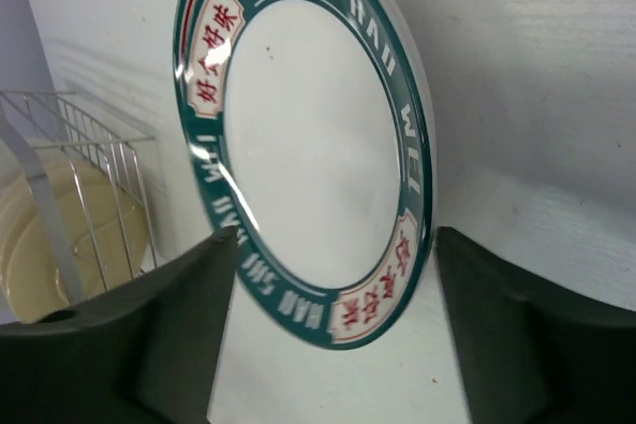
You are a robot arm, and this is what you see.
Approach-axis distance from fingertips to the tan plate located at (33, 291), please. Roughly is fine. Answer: approximately 3in
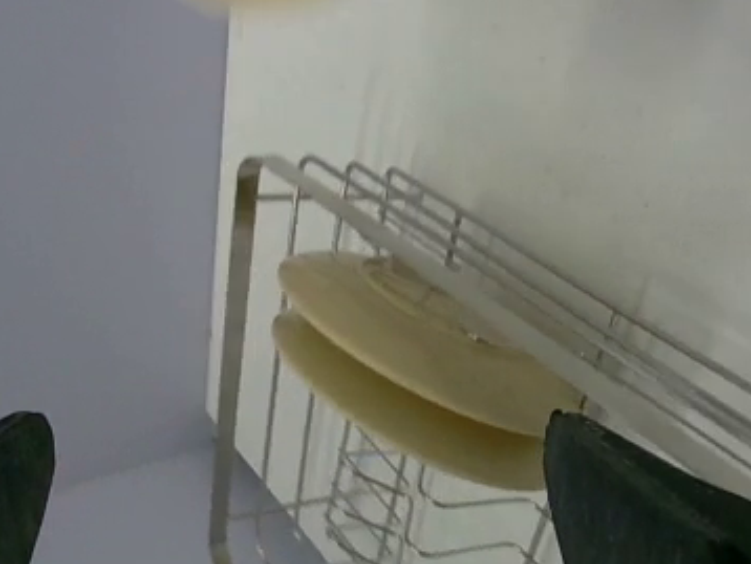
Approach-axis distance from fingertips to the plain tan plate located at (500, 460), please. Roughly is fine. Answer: approximately 3in
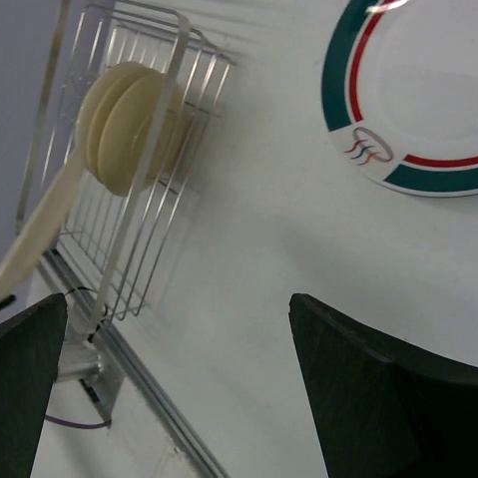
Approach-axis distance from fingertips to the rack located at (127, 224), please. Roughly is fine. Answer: approximately 9in
